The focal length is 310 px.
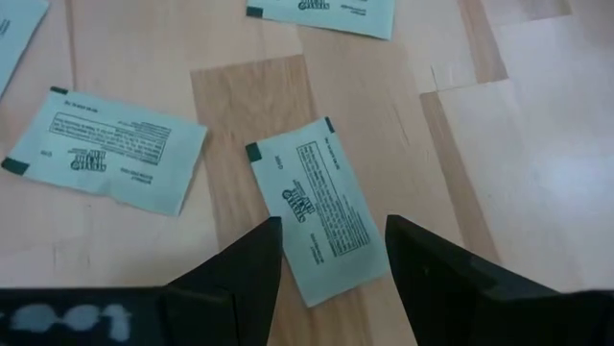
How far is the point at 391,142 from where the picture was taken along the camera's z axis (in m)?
0.13

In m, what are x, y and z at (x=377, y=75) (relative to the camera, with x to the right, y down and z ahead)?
(0.029, -0.043, 0.132)

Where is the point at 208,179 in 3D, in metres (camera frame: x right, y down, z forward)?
(-0.037, 0.001, 0.116)

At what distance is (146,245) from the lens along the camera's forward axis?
0.11 metres

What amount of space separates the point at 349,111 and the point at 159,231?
85 mm

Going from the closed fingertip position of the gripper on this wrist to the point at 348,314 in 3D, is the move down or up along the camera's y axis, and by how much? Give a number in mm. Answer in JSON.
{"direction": "down", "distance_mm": 31}

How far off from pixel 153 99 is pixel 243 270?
86mm

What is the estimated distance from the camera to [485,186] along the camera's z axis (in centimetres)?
12.6

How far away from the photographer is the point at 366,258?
4.55 inches

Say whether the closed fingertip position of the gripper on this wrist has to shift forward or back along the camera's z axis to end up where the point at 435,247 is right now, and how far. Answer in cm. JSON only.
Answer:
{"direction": "back", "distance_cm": 3.2}

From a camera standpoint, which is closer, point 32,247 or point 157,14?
point 32,247

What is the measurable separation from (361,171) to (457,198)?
0.133 feet

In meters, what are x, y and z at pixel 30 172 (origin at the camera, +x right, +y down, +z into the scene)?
(-0.099, -0.001, 0.109)

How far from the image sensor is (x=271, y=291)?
0.282ft

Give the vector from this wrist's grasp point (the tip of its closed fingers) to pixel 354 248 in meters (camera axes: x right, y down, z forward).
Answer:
(0.007, 0.008, 0.006)

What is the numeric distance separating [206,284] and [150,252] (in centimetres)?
6.0

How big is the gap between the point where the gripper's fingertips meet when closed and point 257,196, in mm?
32

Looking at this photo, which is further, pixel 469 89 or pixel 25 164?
pixel 469 89

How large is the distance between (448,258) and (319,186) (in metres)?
0.06

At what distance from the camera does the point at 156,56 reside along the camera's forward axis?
124mm

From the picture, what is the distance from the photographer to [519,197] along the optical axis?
0.417ft

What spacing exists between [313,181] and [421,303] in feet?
0.19

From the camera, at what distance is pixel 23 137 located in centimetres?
11.1

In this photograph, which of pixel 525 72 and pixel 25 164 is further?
pixel 525 72

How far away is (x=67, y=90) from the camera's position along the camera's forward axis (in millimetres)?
118
